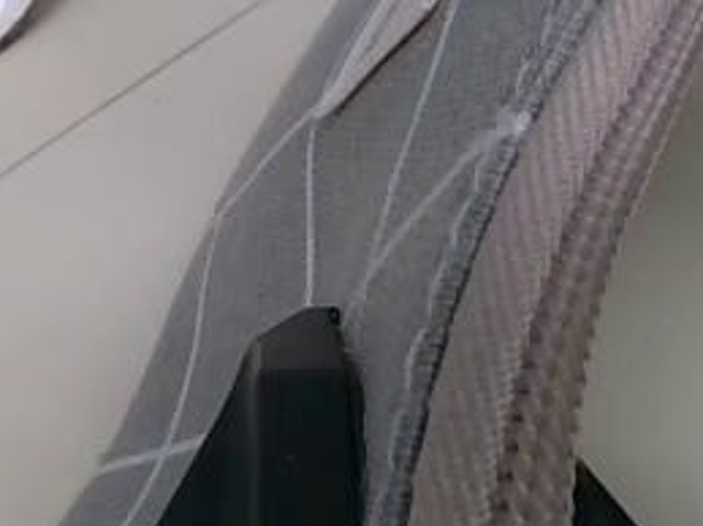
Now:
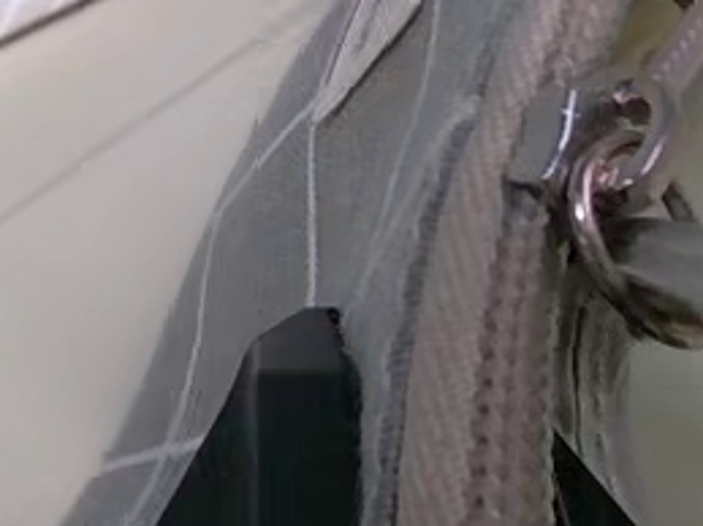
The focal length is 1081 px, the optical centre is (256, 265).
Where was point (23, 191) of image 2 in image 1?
out of view
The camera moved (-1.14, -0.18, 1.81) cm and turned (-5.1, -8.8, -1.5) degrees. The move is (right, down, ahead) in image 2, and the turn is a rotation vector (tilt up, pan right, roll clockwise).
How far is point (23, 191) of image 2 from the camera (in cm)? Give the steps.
Same point in image 1: out of view, so can't triangulate
Depth by eye ≈ 26.0 cm
